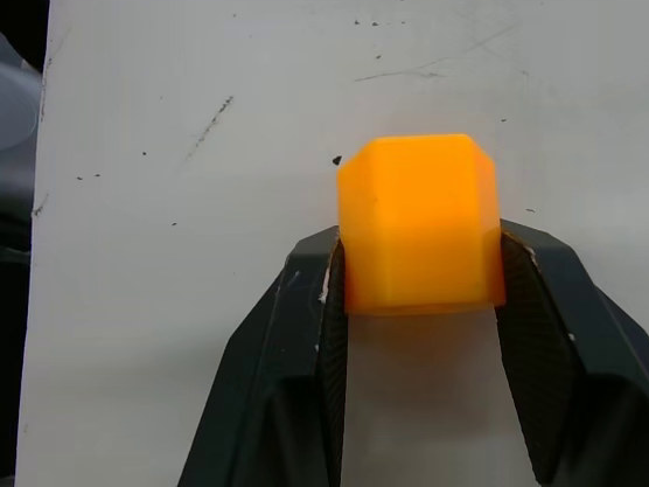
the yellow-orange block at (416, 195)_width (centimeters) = 3.0
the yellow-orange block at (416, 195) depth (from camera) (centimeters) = 8.1
